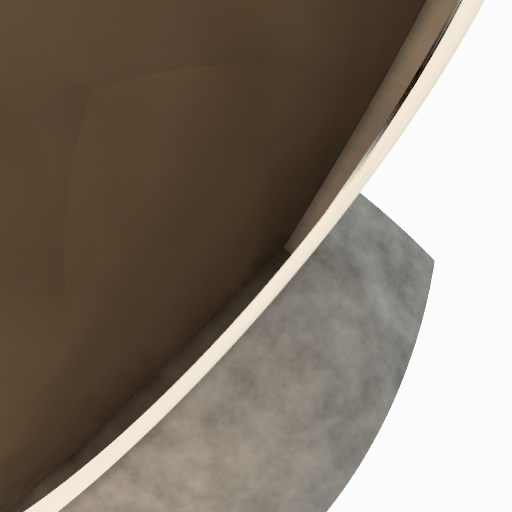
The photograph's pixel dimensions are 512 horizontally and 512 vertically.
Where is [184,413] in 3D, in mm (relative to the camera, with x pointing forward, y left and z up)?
(860, 304, -670)

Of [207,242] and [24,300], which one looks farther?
[207,242]

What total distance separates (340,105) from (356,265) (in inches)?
48.36

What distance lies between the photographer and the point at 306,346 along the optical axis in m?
1.16

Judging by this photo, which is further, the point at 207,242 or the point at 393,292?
the point at 393,292

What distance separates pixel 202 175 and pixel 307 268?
1.21m

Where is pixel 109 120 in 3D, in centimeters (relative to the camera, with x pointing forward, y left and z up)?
(12.4, 9.7, 9.0)

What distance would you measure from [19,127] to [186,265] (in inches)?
13.88

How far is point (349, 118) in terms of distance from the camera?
1.961 ft

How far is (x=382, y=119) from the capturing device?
26.56 inches

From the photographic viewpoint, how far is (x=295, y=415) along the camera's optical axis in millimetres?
960

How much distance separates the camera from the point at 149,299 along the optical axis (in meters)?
0.38

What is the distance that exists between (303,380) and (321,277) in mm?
603

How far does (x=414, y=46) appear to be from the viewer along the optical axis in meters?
0.44

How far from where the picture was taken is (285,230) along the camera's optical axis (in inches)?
41.05

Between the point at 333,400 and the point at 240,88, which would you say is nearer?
the point at 240,88

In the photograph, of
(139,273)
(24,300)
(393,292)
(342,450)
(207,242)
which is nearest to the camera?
(24,300)

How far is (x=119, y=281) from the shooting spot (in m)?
0.27

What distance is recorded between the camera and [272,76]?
0.727 ft

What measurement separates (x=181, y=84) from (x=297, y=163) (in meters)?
0.41

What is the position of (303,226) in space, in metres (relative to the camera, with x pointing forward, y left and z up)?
(1.238, -0.245, 0.152)

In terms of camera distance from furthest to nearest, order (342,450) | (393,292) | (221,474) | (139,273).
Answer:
(393,292) > (342,450) > (221,474) > (139,273)

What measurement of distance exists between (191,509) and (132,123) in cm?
128.5
